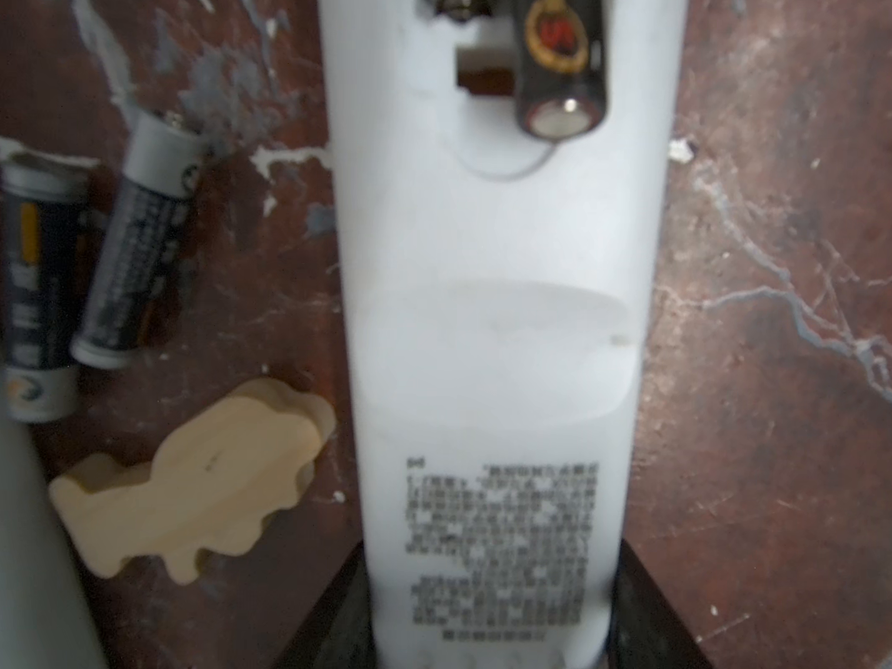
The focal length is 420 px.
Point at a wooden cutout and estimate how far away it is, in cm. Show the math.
Location: (228, 471)
Opposite edges: (179, 428), (238, 554)
Apparent size = sqrt((238 - 179)**2 + (554 - 428)**2) = 139 px
True size ~ 2.8 cm
Distance = focal length * true size / apparent size = 420 * 2.8 / 139 = 8.5 cm
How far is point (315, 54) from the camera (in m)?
0.069
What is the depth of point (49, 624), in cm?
8.7
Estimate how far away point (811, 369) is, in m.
0.086
